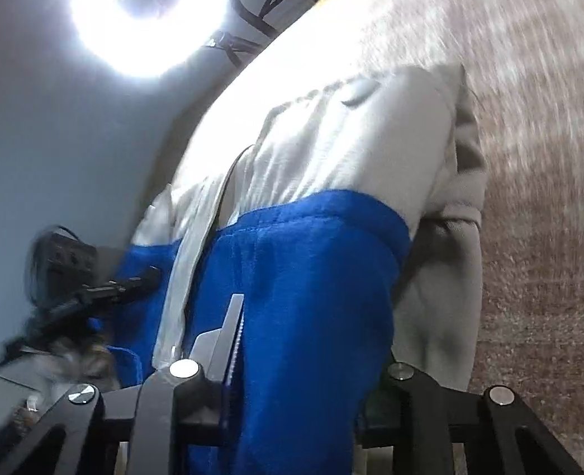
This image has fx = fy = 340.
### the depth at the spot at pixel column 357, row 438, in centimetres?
7.2 centimetres.

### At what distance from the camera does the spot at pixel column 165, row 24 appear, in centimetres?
Approximately 52.6 centimetres.

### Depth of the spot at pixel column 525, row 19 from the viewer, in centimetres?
Close to 12.1 centimetres.

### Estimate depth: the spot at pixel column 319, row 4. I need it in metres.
About 0.364 metres from the camera.

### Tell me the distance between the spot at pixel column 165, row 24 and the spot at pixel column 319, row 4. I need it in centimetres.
Around 34.2 centimetres, point to point.

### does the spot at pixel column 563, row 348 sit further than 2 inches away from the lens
yes

